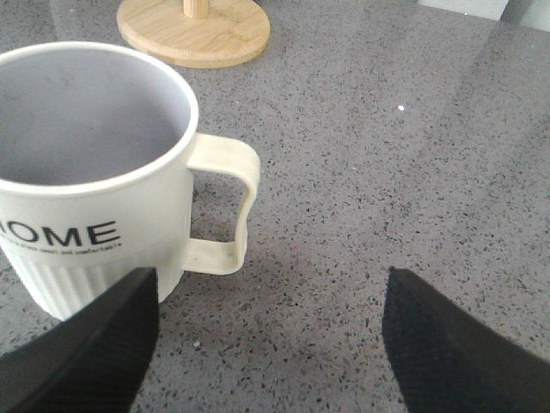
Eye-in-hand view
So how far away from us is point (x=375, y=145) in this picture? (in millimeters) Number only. 314
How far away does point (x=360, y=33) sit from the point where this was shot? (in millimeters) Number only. 429
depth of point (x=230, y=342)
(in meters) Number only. 0.200
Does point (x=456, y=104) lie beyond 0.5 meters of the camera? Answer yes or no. no
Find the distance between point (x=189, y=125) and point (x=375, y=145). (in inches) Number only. 7.7
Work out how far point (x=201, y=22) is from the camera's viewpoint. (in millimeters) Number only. 371
